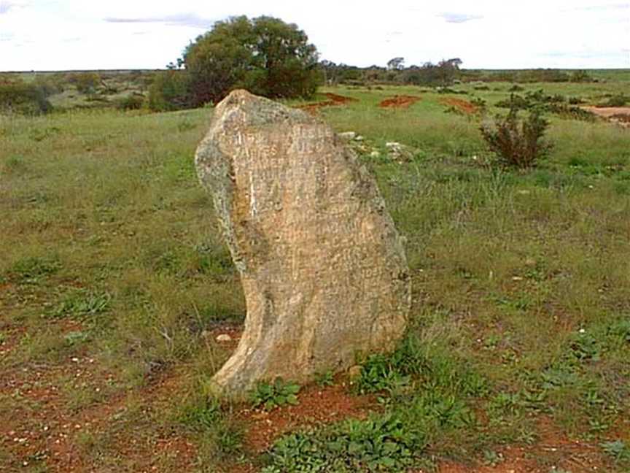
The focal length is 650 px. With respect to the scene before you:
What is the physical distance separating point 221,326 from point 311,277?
1.00 metres

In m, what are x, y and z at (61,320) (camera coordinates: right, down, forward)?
(-1.47, 0.49, 3.79)

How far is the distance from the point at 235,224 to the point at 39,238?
3127 mm

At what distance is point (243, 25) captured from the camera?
2369 centimetres

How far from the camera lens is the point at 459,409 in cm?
269

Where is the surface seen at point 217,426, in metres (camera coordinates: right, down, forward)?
(-0.39, 0.75, 2.58)

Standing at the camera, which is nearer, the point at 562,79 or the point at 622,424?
the point at 622,424

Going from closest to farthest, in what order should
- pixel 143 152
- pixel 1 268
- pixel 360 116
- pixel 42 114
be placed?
pixel 1 268
pixel 143 152
pixel 360 116
pixel 42 114

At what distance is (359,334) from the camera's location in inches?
119

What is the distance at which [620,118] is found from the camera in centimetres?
2028

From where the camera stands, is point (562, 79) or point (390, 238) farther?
point (562, 79)

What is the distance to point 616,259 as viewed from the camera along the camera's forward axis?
4.65m

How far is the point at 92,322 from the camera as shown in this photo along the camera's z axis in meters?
3.74

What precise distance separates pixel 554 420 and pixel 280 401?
1.15 m

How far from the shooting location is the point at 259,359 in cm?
285

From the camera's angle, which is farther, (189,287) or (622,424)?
(189,287)

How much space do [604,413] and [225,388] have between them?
162 cm

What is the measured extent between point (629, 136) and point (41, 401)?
10511 millimetres

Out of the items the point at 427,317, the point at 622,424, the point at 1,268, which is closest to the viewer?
the point at 622,424

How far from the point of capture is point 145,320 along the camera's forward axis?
3.66 m

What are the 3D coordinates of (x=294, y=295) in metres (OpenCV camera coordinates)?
(-0.09, 0.26, 2.89)

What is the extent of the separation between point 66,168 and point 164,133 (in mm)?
3075

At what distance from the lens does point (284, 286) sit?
288 cm
